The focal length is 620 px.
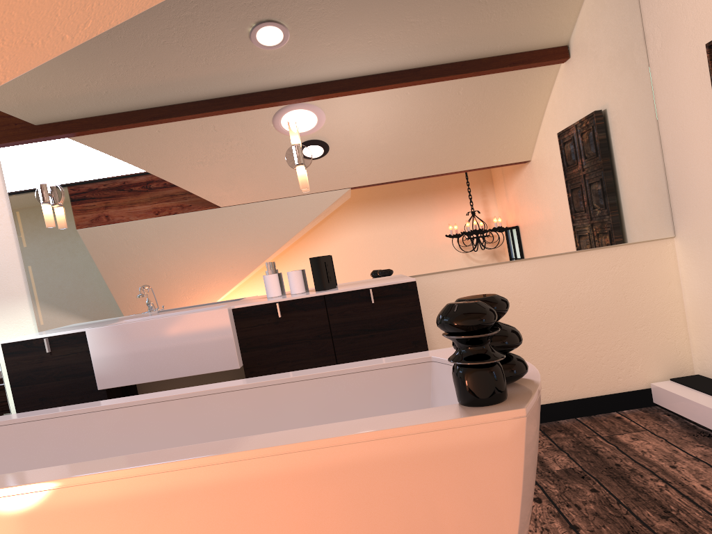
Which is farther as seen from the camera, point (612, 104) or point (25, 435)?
point (612, 104)

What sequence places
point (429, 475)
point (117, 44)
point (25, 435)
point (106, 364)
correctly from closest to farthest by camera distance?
point (429, 475)
point (25, 435)
point (106, 364)
point (117, 44)

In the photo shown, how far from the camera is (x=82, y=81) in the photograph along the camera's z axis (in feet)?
9.94

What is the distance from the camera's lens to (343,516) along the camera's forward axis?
46.3 inches

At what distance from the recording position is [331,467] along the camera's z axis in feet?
3.81

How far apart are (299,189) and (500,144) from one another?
3.36 feet

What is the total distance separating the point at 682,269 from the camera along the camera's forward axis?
3082 millimetres

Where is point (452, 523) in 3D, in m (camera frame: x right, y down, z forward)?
(0.18, 0.45, 1.18)

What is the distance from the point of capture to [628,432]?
2.83 meters

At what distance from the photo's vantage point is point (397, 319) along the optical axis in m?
2.73

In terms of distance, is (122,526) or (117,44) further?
(117,44)

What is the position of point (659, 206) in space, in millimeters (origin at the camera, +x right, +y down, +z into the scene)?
(1517, -424, 3080)

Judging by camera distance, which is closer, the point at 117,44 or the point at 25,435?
the point at 25,435

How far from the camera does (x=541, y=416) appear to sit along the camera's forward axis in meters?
3.15

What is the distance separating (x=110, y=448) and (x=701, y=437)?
236 centimetres

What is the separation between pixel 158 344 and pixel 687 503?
6.89ft

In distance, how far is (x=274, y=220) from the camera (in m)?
3.06

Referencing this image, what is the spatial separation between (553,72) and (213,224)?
185cm

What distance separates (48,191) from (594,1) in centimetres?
286

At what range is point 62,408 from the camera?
1.91 meters

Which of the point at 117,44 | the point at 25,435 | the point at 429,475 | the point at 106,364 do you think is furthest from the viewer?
the point at 117,44

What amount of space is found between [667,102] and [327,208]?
1.71m

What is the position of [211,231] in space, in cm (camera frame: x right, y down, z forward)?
(-72, -30, 306)
